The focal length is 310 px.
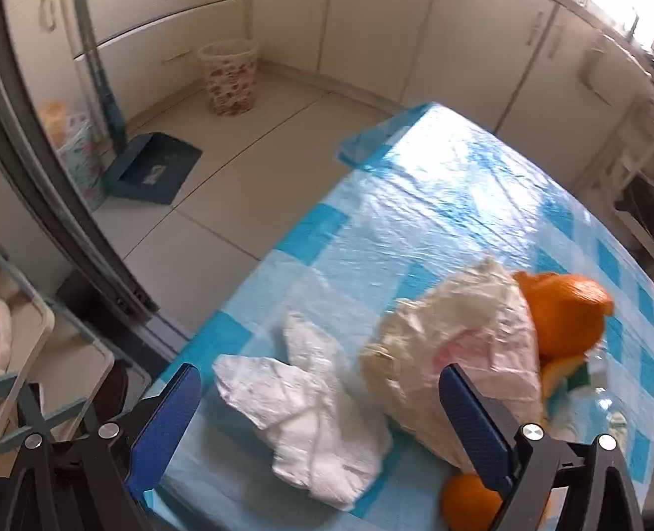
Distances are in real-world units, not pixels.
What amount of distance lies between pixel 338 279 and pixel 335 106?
1.093m

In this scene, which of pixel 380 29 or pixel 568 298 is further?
pixel 380 29

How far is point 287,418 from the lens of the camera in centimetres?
12.2

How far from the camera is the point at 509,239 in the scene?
0.813ft

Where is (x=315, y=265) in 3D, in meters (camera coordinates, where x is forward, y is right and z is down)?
(0.198, -0.008, 0.000)

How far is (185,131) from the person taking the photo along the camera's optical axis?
89.8 centimetres

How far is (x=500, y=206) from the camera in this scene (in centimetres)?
26.9

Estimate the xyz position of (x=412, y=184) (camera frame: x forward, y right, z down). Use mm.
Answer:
(258, 75, -72)

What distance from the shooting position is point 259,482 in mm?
124

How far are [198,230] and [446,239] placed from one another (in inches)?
24.78

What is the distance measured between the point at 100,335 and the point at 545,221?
77.8cm

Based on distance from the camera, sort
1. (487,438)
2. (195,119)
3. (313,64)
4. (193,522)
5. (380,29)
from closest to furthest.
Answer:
(487,438)
(193,522)
(380,29)
(195,119)
(313,64)

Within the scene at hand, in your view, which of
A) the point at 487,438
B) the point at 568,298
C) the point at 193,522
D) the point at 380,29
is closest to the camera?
the point at 487,438

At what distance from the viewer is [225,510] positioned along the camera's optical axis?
0.366 feet

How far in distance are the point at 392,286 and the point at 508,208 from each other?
0.175 metres

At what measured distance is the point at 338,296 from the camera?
0.190 meters

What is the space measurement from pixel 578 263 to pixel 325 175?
2.359 feet

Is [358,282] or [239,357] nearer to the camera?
[239,357]

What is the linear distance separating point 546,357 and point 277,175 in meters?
0.802

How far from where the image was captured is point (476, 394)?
0.278 ft

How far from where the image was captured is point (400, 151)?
281mm

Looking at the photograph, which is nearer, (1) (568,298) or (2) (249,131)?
(1) (568,298)

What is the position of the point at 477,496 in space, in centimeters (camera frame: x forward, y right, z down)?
(11.3, 8.1, 12.1)
